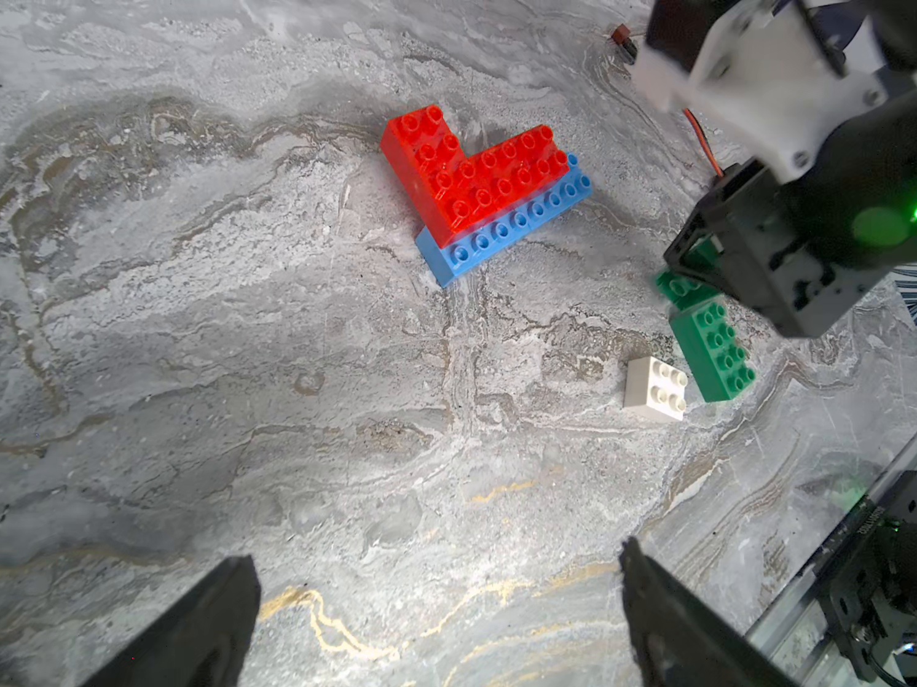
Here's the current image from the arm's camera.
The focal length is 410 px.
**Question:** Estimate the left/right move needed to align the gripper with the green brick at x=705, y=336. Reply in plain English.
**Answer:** It's 19.0 centimetres to the right.

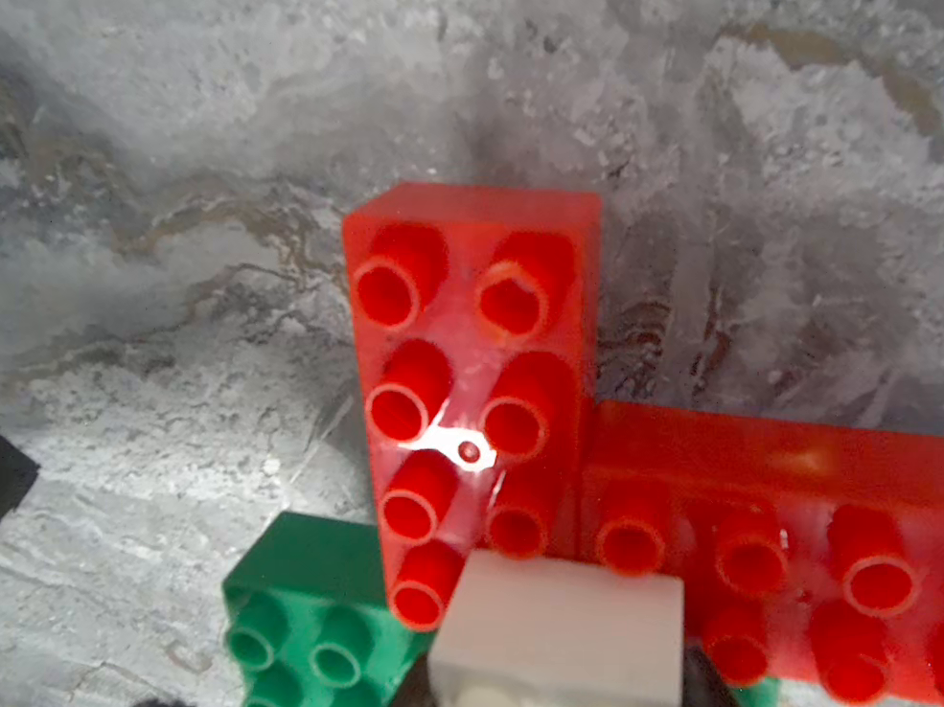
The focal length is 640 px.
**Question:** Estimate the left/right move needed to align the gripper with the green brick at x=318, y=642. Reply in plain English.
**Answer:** It's 4.1 centimetres to the left.

